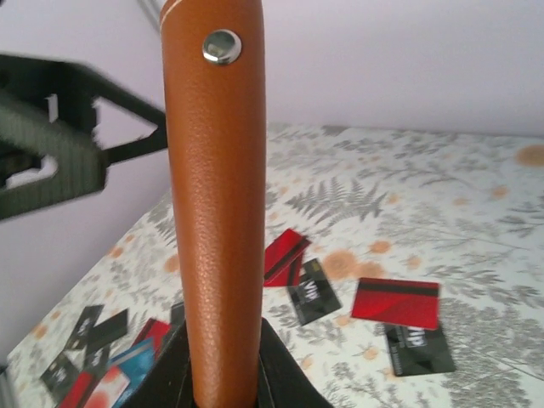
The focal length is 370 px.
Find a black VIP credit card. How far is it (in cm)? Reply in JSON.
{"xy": [420, 353], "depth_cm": 34.7}
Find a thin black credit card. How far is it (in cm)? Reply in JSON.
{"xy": [59, 376], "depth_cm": 57.9}
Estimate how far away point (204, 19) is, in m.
0.063
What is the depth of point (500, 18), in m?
0.384
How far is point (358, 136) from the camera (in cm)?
62.3
